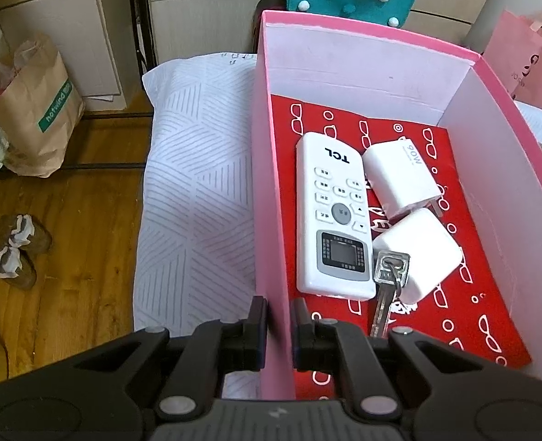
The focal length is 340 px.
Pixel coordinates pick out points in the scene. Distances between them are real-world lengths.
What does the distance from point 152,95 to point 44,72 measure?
0.612 m

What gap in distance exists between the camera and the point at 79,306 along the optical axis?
2.791 ft

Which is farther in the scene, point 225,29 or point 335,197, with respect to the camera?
point 225,29

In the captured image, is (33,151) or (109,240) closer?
(33,151)

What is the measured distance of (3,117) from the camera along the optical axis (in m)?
0.630

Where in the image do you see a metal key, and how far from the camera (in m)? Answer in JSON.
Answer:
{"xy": [387, 281], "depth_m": 0.207}

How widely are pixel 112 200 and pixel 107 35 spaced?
1.753 feet

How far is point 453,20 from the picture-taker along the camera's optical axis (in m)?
0.899

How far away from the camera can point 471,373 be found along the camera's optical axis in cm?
6.1

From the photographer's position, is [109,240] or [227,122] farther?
[109,240]

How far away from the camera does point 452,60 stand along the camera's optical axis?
256mm

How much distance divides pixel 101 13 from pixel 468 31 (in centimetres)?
122.6

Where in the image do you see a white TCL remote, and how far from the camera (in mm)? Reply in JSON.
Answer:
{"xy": [333, 212], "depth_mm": 222}

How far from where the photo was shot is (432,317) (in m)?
0.223

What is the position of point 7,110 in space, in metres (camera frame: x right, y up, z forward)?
(-0.648, 0.273, 0.626)

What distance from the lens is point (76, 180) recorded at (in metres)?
1.036

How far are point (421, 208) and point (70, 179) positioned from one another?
1.143m

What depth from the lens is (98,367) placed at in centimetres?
7.0

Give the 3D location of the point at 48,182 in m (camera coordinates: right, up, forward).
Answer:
(-0.784, 0.135, 1.020)
